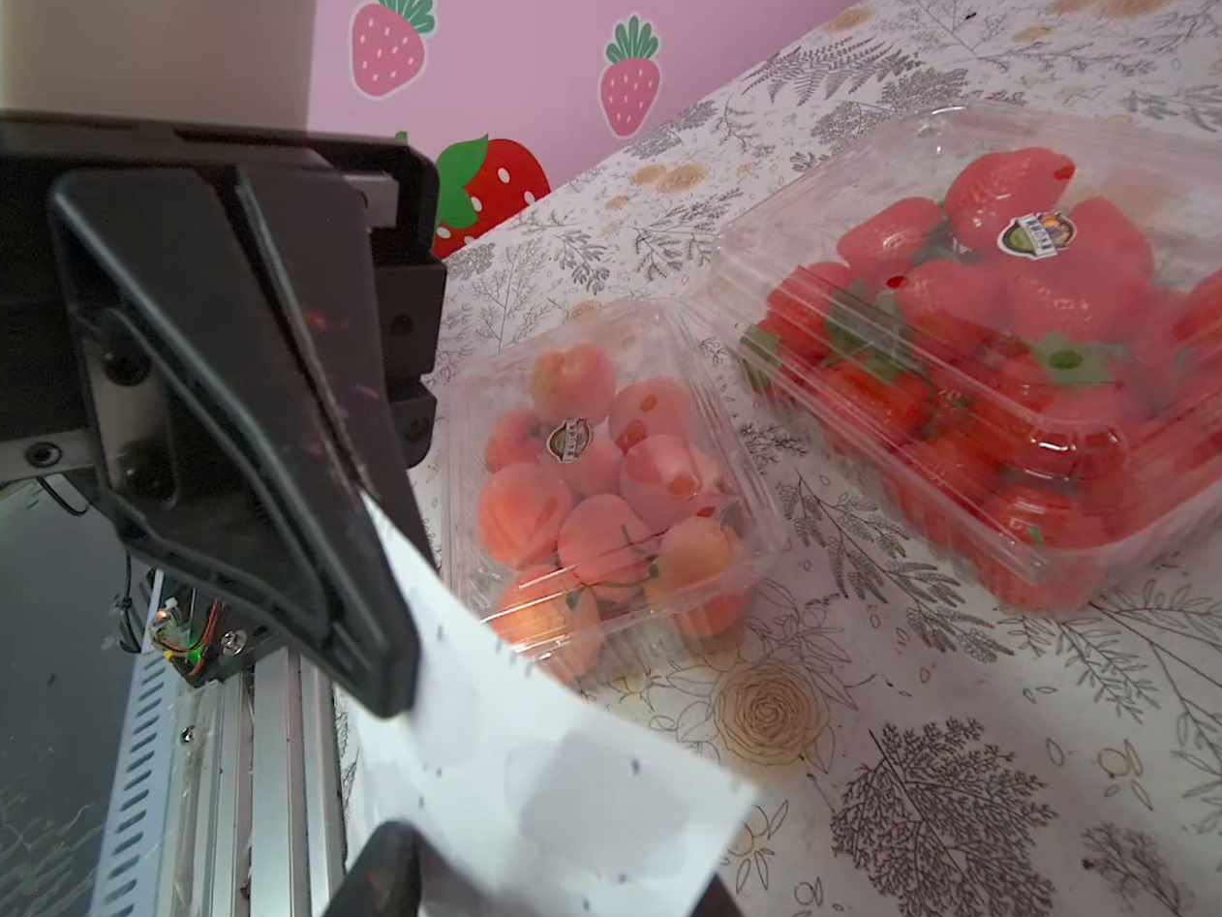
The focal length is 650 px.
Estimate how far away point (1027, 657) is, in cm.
22.6
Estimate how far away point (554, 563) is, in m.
0.275
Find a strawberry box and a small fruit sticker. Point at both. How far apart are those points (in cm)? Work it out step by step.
Strawberry box: at (1073, 319), depth ≈ 22.7 cm
Small fruit sticker: at (389, 32), depth ≈ 56.5 cm
Offset in the image plane ≈ 44.1 cm
Depth offset = 56.5 - 22.7 = 33.8 cm
Distance = √(offset in the image plane² + depth offset²) = √(44.1² + 33.8²) = 55.6 cm
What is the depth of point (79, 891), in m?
0.323
